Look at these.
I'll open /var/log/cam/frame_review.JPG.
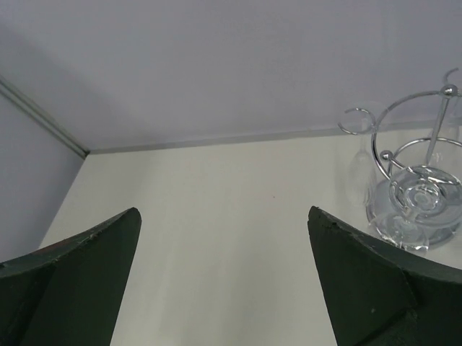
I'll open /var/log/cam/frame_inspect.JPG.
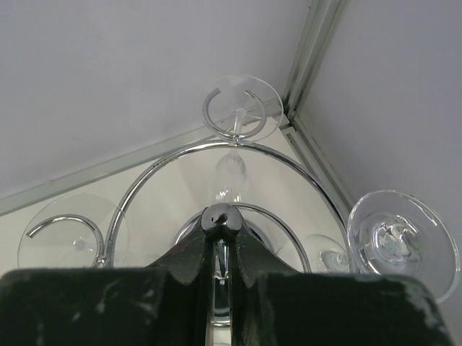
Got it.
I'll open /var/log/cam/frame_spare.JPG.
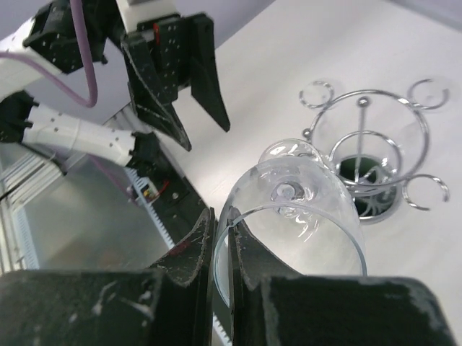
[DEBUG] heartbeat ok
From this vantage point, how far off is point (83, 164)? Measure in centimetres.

86.1 centimetres

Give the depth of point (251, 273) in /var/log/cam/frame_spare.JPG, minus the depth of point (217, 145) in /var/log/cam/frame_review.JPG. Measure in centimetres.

-70.4 centimetres

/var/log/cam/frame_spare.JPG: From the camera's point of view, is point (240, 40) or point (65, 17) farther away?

point (240, 40)

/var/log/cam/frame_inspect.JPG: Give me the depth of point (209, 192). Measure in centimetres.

42.2 centimetres

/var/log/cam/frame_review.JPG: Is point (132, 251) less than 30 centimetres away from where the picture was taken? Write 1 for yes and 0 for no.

1

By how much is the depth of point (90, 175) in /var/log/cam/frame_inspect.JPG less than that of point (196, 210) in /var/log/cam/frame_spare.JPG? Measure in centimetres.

23.8 centimetres

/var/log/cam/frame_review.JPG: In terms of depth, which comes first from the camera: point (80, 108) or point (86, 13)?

point (86, 13)

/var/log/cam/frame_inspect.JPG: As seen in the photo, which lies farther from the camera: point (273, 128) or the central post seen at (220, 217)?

point (273, 128)

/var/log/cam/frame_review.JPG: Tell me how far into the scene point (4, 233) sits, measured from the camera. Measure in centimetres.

76.6 centimetres

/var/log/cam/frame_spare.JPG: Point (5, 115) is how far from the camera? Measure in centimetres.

47.4 centimetres

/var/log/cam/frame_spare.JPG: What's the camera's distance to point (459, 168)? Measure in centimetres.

52.9 centimetres

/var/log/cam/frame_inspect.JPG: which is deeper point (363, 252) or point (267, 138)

point (267, 138)

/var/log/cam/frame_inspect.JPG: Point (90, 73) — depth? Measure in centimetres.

30.8 centimetres

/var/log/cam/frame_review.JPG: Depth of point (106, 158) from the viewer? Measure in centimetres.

91.1 centimetres

